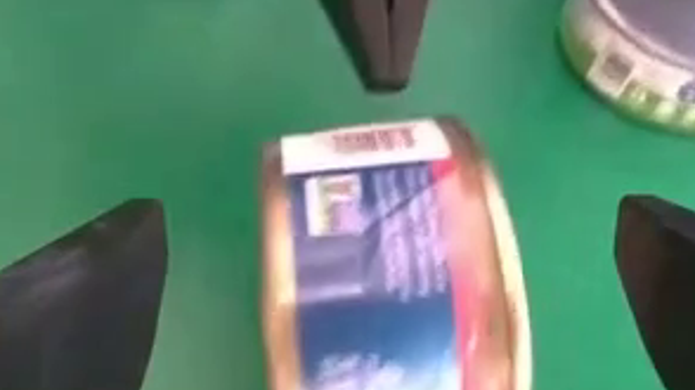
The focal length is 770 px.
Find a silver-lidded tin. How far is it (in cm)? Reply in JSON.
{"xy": [684, 34], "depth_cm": 27.0}
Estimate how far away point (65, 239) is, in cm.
9.0
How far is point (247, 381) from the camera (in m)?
0.198
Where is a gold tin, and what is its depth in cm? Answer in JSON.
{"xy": [481, 225], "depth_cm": 13.2}
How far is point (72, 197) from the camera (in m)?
0.228
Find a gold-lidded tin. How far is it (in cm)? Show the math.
Location: (395, 315)
Edge pixels: (266, 332), (525, 309)
Span in the image = √((525 − 266)² + (332 − 309)²) = 260 px
Physical span ≈ 4.2 cm
Distance from the camera = focal length × physical span ÷ span in the image = 770 × 4.2 ÷ 260 = 12.4 cm
